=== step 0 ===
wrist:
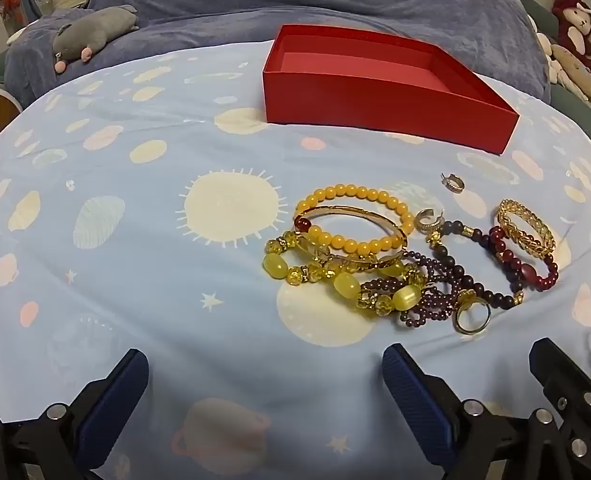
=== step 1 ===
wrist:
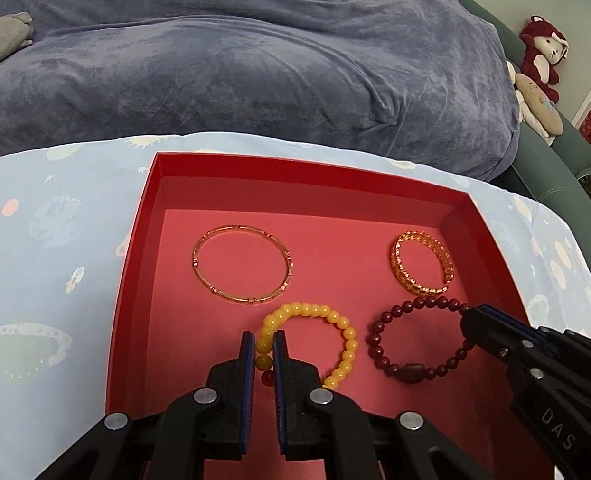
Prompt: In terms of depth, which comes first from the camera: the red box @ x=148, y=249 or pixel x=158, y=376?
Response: pixel x=158, y=376

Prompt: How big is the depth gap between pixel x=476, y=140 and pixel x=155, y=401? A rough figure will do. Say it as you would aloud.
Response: sixty-eight centimetres

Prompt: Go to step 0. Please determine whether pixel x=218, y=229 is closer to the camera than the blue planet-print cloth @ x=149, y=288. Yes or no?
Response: no

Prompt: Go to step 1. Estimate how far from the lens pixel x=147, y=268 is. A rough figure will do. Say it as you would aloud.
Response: fourteen centimetres

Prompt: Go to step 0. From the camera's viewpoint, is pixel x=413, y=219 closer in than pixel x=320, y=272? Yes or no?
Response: no

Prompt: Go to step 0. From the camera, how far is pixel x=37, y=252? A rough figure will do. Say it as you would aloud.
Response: fifteen centimetres

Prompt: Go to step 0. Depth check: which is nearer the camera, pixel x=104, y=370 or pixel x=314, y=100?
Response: pixel x=104, y=370

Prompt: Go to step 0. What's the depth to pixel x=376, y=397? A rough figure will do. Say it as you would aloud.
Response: eleven centimetres

